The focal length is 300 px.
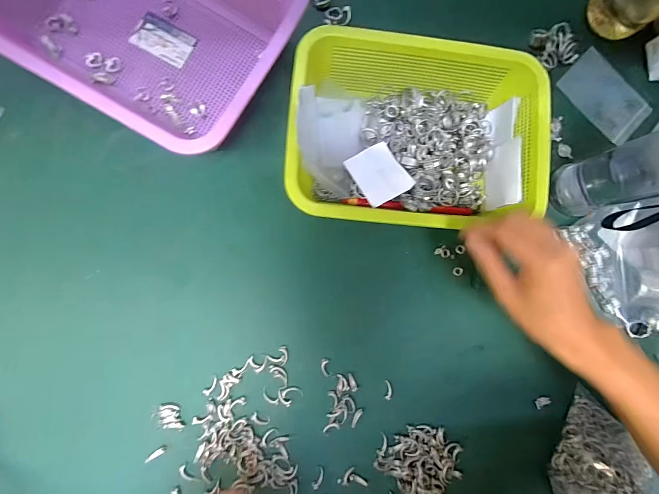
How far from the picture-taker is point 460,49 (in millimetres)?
329

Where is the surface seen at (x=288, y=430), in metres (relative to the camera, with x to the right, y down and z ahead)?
(-0.046, 0.209, 0.339)

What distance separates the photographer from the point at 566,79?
15.81 inches

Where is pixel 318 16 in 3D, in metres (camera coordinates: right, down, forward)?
(-0.014, -0.289, 0.374)

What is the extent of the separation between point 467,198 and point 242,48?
330 millimetres

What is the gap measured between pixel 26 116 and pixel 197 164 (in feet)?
0.652

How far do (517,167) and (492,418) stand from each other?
0.297 meters

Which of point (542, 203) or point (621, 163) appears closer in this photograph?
point (542, 203)

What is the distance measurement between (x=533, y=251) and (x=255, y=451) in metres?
0.337

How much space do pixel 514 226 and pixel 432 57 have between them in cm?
22.4

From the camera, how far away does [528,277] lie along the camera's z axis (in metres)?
0.221

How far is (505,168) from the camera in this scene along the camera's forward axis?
0.340 meters

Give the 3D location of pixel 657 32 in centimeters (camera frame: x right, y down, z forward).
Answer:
(44.5, -29.1, 40.5)

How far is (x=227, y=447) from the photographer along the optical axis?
327 mm

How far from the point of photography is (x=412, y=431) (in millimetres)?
345

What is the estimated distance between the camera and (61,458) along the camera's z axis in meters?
0.330

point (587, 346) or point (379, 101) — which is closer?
point (587, 346)

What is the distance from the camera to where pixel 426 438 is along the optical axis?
344 millimetres

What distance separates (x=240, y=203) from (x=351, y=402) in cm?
26.9

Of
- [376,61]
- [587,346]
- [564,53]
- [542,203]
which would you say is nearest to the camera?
[587,346]

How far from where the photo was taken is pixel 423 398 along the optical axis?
13.83 inches

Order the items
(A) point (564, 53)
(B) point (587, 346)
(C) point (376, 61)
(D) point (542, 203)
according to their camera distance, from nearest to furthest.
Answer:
(B) point (587, 346) < (D) point (542, 203) < (C) point (376, 61) < (A) point (564, 53)
